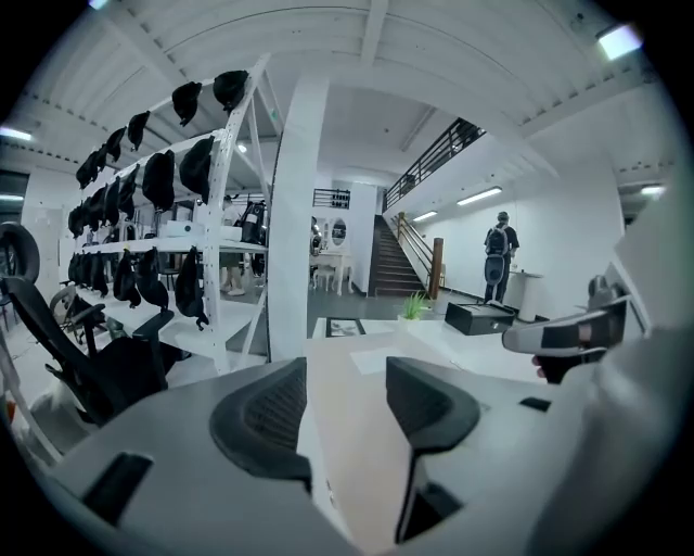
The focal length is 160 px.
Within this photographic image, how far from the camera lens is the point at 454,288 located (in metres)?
3.676

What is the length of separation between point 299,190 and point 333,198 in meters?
5.455

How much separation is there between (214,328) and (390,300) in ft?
9.172

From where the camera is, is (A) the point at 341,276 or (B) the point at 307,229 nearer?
(B) the point at 307,229

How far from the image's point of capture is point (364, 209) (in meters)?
3.252

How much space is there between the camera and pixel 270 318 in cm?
99.9

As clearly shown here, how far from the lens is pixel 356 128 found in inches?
158.51

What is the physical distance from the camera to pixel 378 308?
2.462 m

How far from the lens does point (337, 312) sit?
226.2cm

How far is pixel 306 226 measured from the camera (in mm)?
993

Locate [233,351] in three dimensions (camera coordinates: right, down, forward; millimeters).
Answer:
(-978, 632, 1194)

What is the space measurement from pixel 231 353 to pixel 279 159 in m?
1.527

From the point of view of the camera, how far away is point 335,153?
493.9 centimetres

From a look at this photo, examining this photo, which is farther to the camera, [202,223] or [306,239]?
[306,239]

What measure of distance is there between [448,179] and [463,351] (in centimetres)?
366.3

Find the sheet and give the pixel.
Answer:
(355, 449)

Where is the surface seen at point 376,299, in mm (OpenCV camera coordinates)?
(565, 381, 2991)
